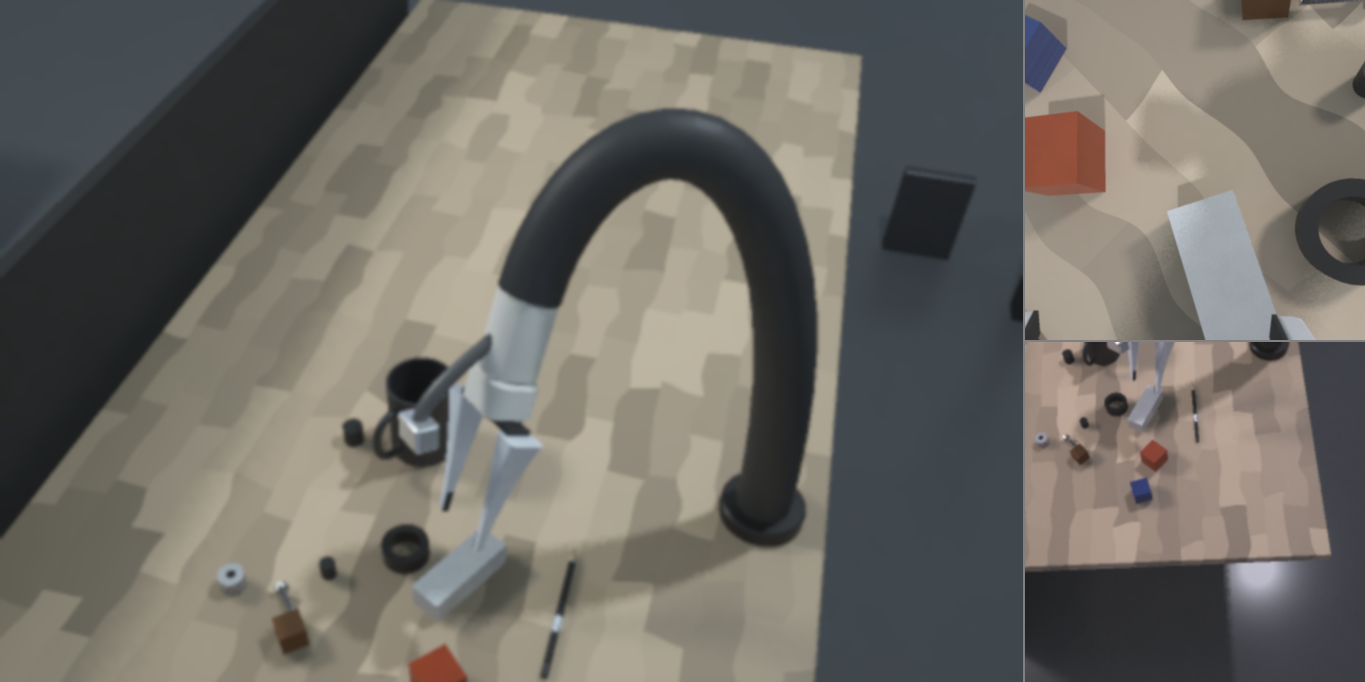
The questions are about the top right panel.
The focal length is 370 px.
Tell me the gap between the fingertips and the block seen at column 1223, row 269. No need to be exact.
Around 8 cm to the block seen at column 1223, row 269.
